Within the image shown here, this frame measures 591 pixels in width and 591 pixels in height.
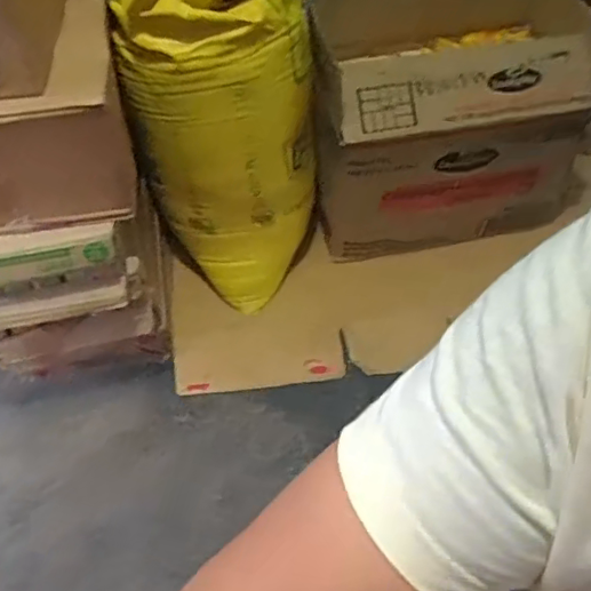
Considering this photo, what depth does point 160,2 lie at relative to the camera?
75.6 centimetres

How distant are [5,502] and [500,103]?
0.876 m

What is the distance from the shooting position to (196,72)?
2.654 feet

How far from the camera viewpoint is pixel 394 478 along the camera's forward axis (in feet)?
0.724

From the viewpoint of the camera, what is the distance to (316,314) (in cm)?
111.1

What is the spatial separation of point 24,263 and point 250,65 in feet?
1.206

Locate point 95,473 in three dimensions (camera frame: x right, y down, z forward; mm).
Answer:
(-281, 250, 941)

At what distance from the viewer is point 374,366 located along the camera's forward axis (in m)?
1.088

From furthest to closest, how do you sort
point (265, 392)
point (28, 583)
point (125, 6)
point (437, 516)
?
1. point (265, 392)
2. point (28, 583)
3. point (125, 6)
4. point (437, 516)

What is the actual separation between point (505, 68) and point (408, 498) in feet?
2.863

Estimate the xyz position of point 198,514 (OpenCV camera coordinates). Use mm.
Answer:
(-135, 304, 932)

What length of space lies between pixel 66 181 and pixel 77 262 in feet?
0.323

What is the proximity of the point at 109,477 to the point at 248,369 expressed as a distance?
0.950 ft

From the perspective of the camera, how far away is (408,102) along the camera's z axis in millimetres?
921

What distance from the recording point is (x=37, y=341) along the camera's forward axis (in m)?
0.908

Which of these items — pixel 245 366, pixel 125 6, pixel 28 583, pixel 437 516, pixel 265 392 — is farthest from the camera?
pixel 245 366

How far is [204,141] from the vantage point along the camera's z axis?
0.904m

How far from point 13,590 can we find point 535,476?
0.858 m

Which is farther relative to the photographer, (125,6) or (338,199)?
(338,199)

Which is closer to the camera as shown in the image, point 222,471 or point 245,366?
point 222,471

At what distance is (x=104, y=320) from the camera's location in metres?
0.901

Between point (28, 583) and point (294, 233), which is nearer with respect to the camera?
point (28, 583)

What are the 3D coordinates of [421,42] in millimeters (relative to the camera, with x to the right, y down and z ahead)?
(216, -433, 1147)
